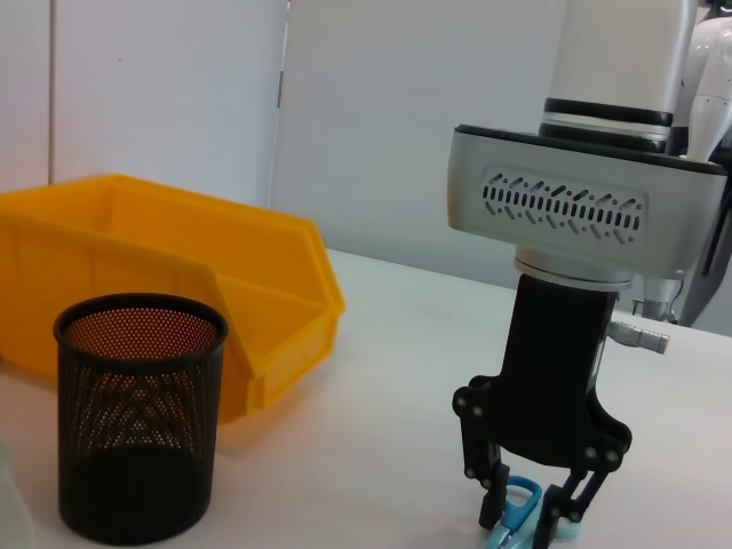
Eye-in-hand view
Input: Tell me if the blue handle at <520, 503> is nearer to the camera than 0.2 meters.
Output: No.
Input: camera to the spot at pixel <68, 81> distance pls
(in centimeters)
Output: 50.8 centimeters.
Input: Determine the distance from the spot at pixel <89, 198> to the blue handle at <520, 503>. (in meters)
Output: 0.384 meters.
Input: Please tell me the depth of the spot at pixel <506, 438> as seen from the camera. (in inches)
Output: 13.3 inches.
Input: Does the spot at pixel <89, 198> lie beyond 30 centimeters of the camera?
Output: Yes.
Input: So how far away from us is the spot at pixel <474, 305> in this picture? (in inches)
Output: 29.4 inches.
